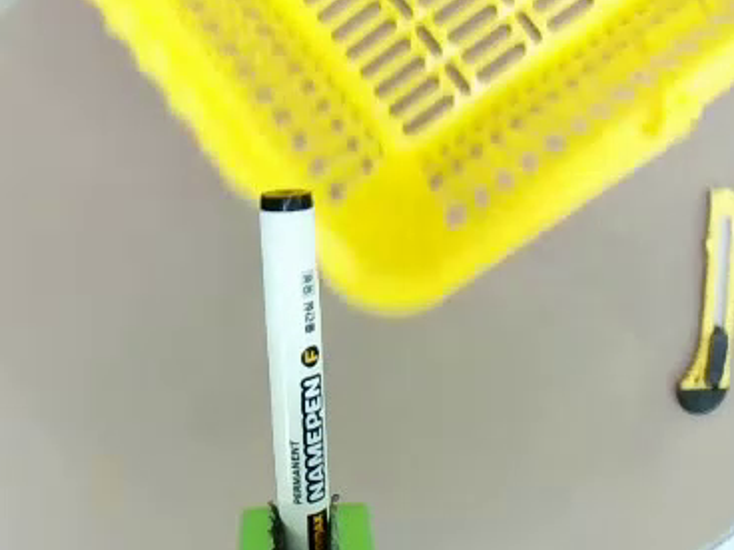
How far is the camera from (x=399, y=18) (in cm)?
41.0

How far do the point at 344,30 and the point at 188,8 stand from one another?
0.160 m

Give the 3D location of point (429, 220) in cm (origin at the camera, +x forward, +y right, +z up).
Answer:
(29.0, 2.5, 2.2)

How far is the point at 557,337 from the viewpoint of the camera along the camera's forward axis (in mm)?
451

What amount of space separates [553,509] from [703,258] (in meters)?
0.198

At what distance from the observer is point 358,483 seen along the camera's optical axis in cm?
48.0

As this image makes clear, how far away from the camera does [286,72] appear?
12.98 inches

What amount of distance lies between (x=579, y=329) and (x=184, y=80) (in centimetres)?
30.5

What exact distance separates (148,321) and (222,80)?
0.836 feet

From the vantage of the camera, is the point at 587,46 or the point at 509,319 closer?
the point at 587,46

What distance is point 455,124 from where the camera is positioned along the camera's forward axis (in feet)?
1.373

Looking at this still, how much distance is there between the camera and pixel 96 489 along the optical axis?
19.53 inches

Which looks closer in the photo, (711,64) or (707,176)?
(711,64)

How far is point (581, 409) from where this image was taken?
0.460 meters

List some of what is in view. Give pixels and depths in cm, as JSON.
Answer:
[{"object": "marker", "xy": [298, 389], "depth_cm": 12.4}]

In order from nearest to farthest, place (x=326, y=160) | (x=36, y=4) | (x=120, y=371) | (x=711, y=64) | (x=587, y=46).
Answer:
(x=711, y=64), (x=326, y=160), (x=587, y=46), (x=36, y=4), (x=120, y=371)

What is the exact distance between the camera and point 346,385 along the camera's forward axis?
46.7cm

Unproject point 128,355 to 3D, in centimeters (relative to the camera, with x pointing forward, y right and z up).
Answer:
(47.1, -16.2, -5.4)
